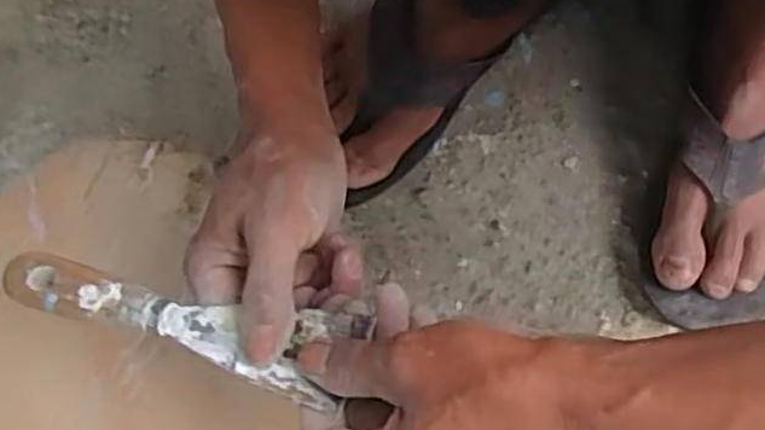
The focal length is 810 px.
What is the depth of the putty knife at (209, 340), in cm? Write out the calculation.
Edge pixels: (5, 269), (364, 338)
Physical size across the line of sight ≈ 16.4 cm
Size in pixels = sqrt((364 - 5)^2 + (338 - 269)^2) = 366 px
Depth = focal length * physical size / size in pixels = 810 * 16.4 / 366 = 36.3 cm
